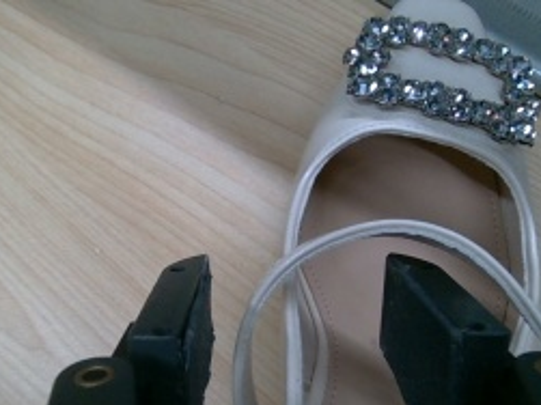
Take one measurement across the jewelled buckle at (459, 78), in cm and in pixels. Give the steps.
Actual size ≈ 5.6 cm
Edge pixels: (355, 47), (539, 102)
Apparent size = √((539 − 355)² + (102 − 47)²) = 192 px
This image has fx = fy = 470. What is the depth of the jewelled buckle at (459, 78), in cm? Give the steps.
Depth = focal length × actual size / apparent size = 470 × 5.6 / 192 = 13.7 cm
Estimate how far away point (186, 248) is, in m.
0.170
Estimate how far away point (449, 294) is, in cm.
8.2
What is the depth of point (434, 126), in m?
0.132
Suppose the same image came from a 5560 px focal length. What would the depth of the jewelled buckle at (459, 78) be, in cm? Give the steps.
Depth = focal length × actual size / apparent size = 5560 × 5.6 / 192 = 162.2 cm
